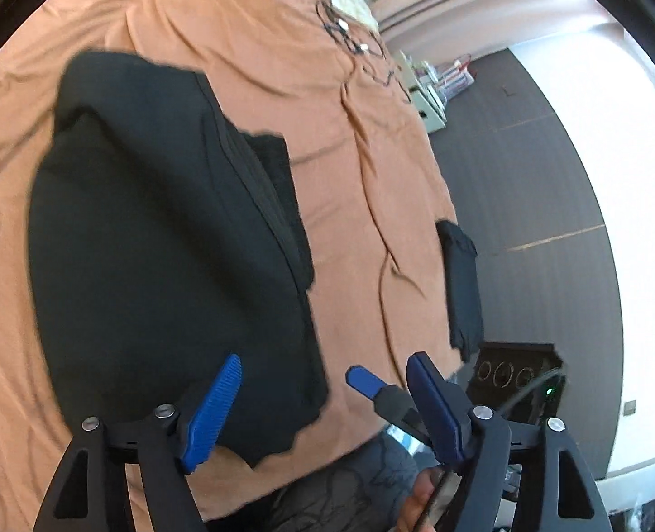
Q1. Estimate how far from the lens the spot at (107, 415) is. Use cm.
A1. 9.1 centimeters, roughly.

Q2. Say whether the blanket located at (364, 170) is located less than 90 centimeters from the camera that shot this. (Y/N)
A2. Y

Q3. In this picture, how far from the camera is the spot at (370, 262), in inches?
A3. Looks like 13.0 inches.

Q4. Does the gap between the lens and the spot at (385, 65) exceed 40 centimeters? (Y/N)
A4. Y

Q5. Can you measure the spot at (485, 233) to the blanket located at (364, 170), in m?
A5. Around 1.257 meters, point to point.

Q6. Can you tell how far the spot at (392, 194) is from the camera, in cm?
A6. I'd say 40.1 centimeters.

